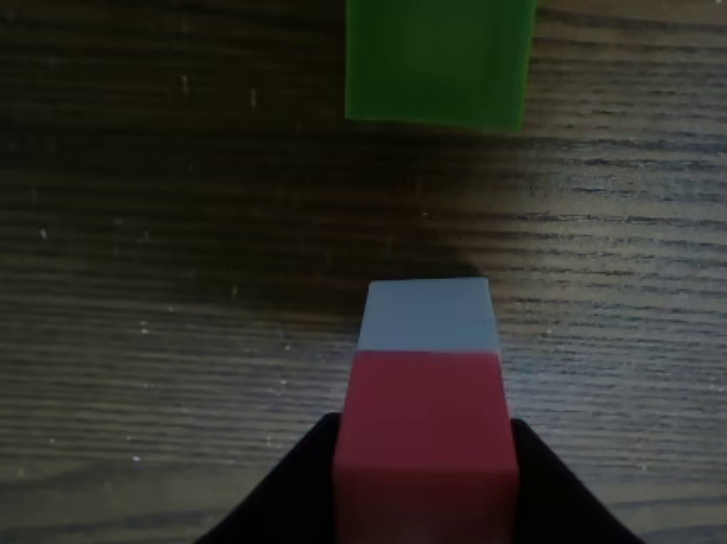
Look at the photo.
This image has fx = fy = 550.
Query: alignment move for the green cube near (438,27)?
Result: 0.2 centimeters right / 6.9 centimeters up
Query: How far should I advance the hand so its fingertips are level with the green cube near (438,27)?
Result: 0.8 centimeters
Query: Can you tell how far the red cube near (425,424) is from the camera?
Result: 8.1 centimeters
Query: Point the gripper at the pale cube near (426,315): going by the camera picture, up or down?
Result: Up
